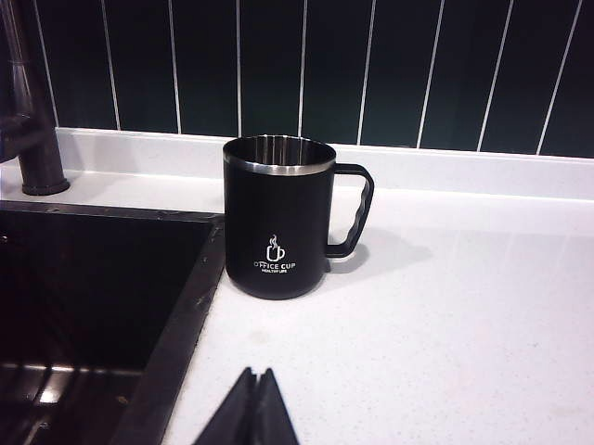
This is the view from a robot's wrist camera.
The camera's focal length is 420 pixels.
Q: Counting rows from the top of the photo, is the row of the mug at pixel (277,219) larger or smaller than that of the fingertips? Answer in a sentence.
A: The row number is smaller for the mug at pixel (277,219).
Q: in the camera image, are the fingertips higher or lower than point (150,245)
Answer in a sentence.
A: The fingertips are lower in the camera image.
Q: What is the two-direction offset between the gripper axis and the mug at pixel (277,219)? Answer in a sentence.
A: In the gripper's frame, pointing the fingers straight at the mug at pixel (277,219) calls for a shift of 0.012 meters left and 0.069 meters down.
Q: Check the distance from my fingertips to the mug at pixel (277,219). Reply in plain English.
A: Straight-line range from the fingertips to the mug at pixel (277,219): 0.199 meters.
